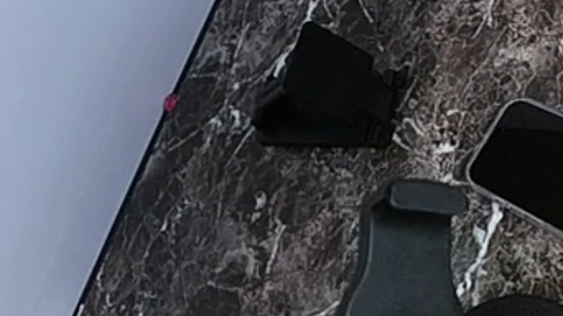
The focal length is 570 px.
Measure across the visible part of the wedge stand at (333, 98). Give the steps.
Real size ≈ 9.3 cm
Edge pixels: (310, 146), (359, 48)
Apparent size = √((359 - 310)² + (146 - 48)²) = 110 px
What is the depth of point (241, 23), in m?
0.633
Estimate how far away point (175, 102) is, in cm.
63.5
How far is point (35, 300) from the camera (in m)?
0.544
